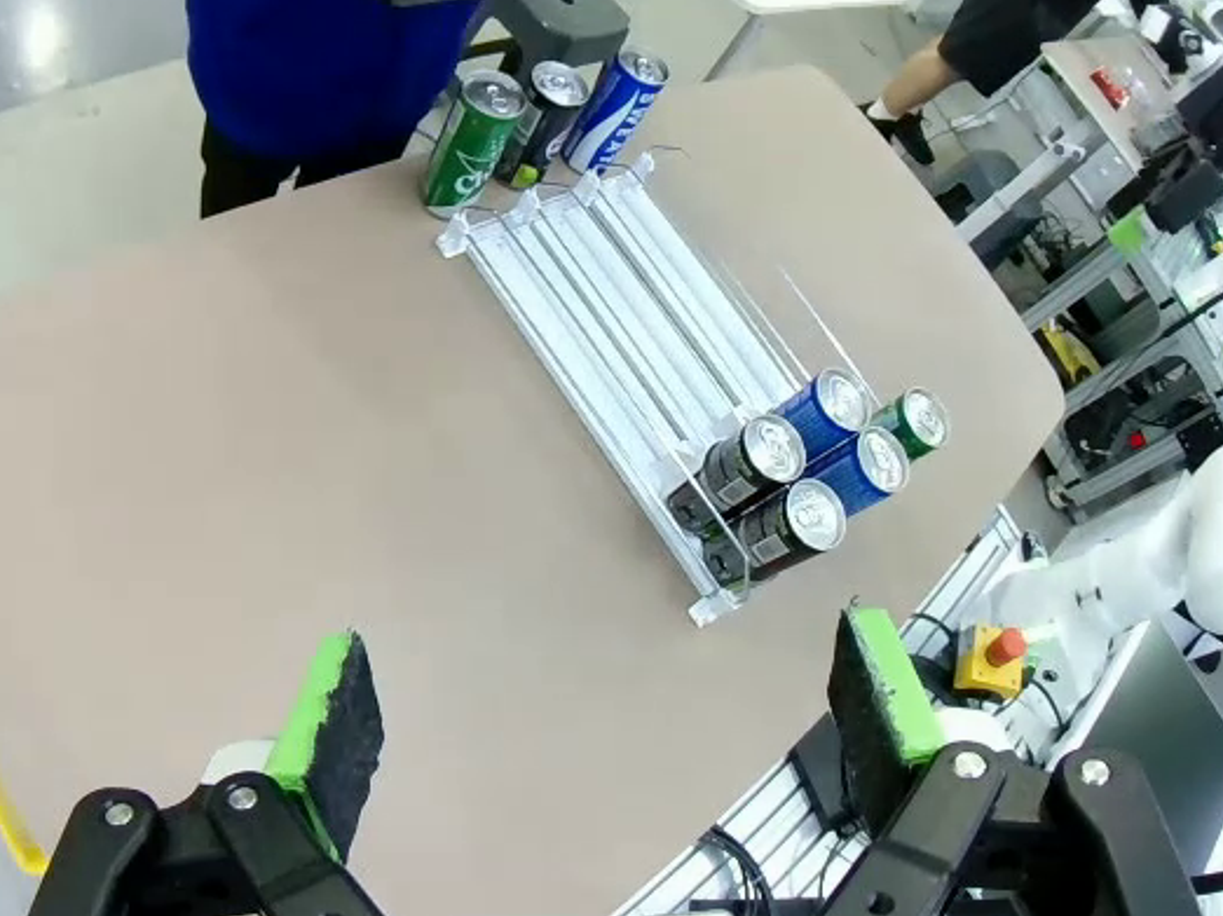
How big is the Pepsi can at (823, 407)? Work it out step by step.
Physical span ≈ 5.2 cm
Edges: (808, 383), (846, 442)
Span in the image = √((846 − 808)² + (442 − 383)²) = 70 px
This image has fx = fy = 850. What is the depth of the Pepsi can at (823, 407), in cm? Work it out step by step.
Distance from the camera = focal length × physical span / span in the image = 850 × 5.2 / 70 = 63.1 cm
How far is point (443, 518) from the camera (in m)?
0.594
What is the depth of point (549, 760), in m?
0.545
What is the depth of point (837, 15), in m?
3.043
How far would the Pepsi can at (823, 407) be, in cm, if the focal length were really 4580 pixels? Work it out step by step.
Distance from the camera = focal length × physical span / span in the image = 4580 × 5.2 / 70 = 340.2 cm
